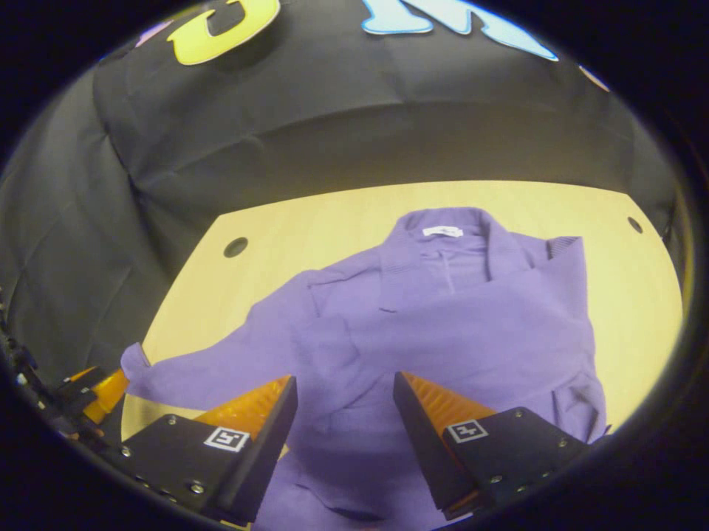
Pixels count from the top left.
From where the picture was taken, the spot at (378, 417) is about 16 centimeters away.
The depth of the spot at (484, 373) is 17 centimeters.
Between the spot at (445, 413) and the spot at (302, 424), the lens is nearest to the spot at (445, 413).
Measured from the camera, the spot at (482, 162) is 38 centimeters away.
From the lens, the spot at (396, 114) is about 33 centimeters away.
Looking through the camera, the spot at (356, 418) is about 16 centimeters away.
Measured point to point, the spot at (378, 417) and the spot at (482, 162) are 49 centimeters apart.
